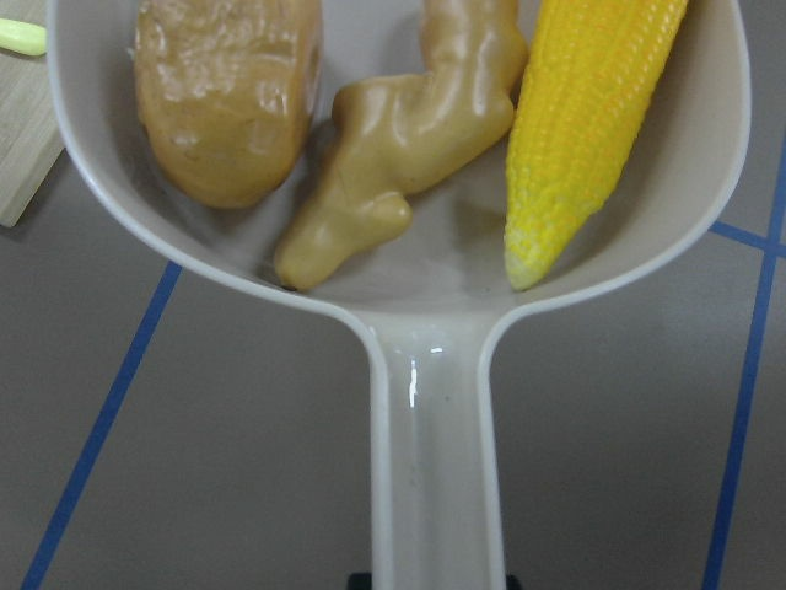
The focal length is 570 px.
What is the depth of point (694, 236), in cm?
13.9
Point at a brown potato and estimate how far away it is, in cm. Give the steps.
Pixel: (225, 68)
Edges: (138, 103), (313, 103)
Size in pixels = 313 - 138 = 175 px
Physical size ≈ 4.8 cm
Distance from the camera = focal length · physical size / size in pixels = 570 · 4.8 / 175 = 15.6 cm
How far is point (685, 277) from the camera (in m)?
0.407
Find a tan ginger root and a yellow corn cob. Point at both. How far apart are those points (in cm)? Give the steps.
Tan ginger root: at (410, 128), depth ≈ 17.0 cm
Yellow corn cob: at (598, 54), depth ≈ 16.4 cm
Offset across the image ≈ 5.7 cm
Depth offset = 17.0 - 16.4 = 0.6 cm
Distance = √(offset across the image² + depth offset²) = √(5.7² + 0.6²) = 5.7 cm
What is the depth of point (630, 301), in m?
0.399
